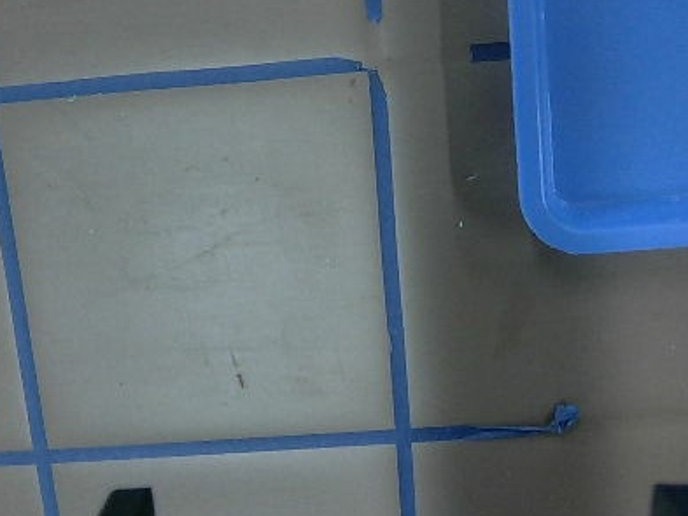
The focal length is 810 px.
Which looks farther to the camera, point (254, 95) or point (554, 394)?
point (554, 394)

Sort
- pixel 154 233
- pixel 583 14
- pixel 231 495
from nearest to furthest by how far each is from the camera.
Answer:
1. pixel 583 14
2. pixel 154 233
3. pixel 231 495

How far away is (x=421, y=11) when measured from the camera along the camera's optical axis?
0.467m

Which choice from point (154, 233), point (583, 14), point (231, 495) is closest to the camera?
point (583, 14)

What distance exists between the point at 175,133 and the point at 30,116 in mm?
91

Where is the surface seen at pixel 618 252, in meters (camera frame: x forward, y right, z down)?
(0.497, 0.168, -0.003)

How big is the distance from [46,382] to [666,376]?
399 millimetres

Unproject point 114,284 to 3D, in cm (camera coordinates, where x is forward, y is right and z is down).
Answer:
(52.0, -14.6, 1.7)

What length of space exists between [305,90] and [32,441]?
29.8cm

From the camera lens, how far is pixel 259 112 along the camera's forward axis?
0.487 meters

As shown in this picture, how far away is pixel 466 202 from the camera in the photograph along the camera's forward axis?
494 mm

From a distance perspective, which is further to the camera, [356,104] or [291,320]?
[291,320]

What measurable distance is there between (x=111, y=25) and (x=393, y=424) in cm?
30.6

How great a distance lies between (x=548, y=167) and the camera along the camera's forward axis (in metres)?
0.480

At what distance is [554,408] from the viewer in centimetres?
52.4

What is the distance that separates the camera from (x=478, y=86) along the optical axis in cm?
47.6

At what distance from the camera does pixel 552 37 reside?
46.5cm

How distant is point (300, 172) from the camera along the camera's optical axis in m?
0.495

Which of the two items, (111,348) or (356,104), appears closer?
(356,104)

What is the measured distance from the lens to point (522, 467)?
1.759 feet

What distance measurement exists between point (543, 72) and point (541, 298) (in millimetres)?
139

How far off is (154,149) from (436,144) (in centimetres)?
17.3

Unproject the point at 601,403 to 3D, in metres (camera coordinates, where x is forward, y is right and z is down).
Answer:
(0.522, 0.164, 0.092)
